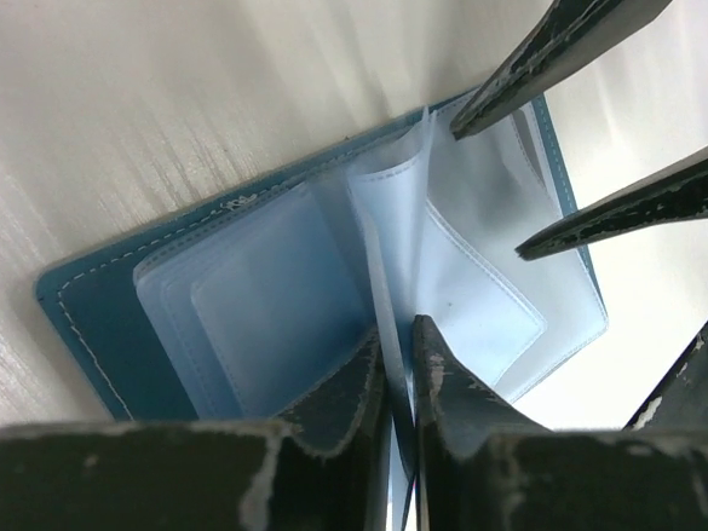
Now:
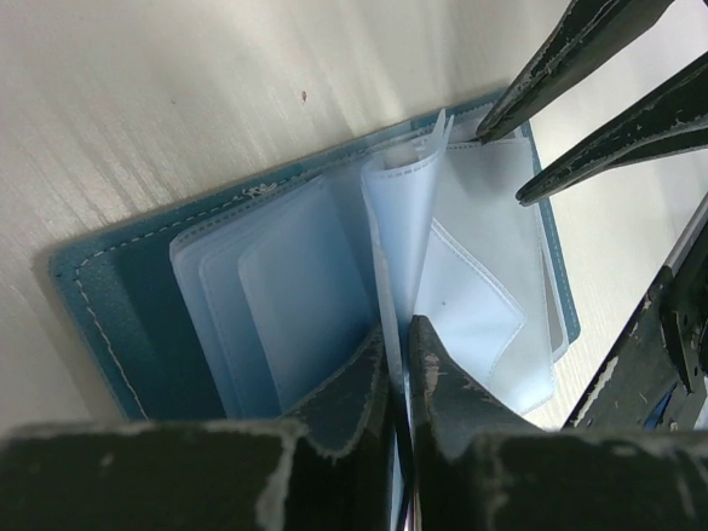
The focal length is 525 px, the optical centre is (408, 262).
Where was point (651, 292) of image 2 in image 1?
[705, 332]
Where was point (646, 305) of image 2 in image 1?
[698, 345]
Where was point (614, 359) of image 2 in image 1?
[657, 399]
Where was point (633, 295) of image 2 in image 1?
[684, 335]
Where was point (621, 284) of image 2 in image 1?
[670, 323]
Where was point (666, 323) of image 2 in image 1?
out of view
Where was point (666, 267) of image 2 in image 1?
out of view
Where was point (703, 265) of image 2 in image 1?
out of view
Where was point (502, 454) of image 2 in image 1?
on the gripper
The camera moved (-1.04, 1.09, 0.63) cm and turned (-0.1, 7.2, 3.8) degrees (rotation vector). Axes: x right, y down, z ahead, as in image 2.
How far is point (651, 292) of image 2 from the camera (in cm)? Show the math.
Match in image 1: (705, 332)
Lens distortion: small
Corrected for the turn = (705, 332) rotated by (0.1, -7.2, -3.8) degrees = (627, 310)
Shift in x = 627 - 651 = -24 px
Pixels from centre = 627 - 408 = 219 px
Depth = (focal length * move right - pixels from centre * move ahead) / shift = (525 * (-1.04) - 219 * 0.63) / (-24) = (-546 - 137.97) / (-24) = -683.97 / (-24) = 28.5 cm
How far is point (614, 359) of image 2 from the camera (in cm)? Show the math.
Match in image 1: (657, 399)
Lens distortion: small
Corrected for the turn = (657, 399) rotated by (0.1, -7.2, -3.8) degrees = (588, 377)
Shift in x = 588 - 614 = -26 px
Pixels from centre = 588 - 408 = 180 px
Depth = (focal length * move right - pixels from centre * move ahead) / shift = (525 * (-1.04) - 180 * 0.63) / (-26) = (-546 - 113.4) / (-26) = -659.4 / (-26) = 25.4 cm
